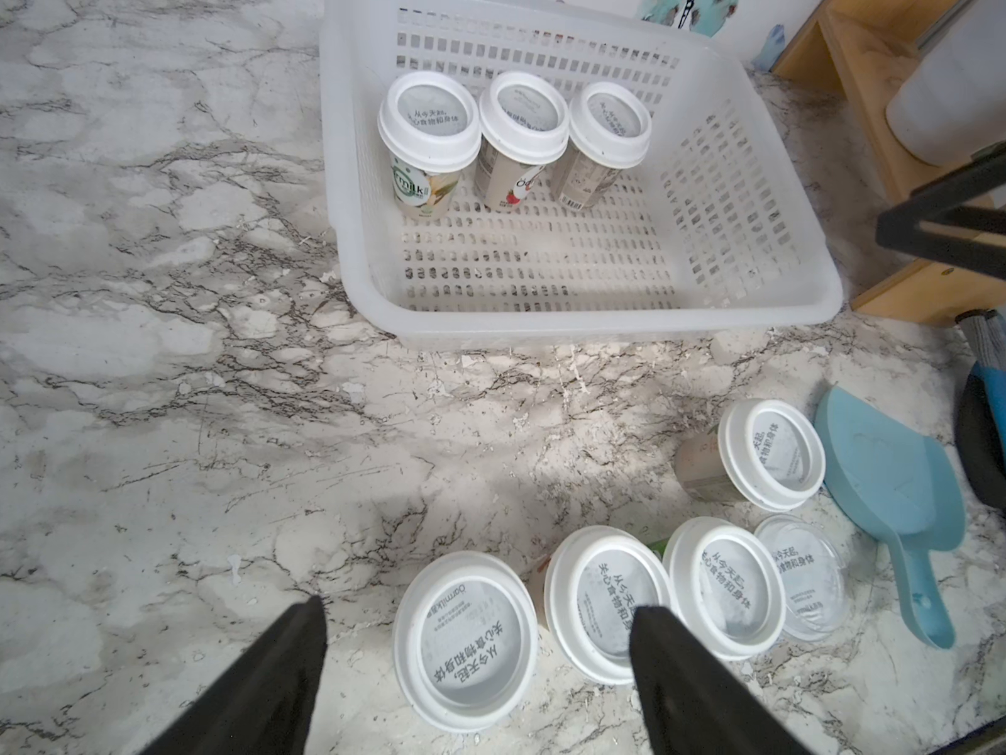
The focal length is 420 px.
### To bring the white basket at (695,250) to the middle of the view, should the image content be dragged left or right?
left

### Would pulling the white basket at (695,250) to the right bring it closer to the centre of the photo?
no

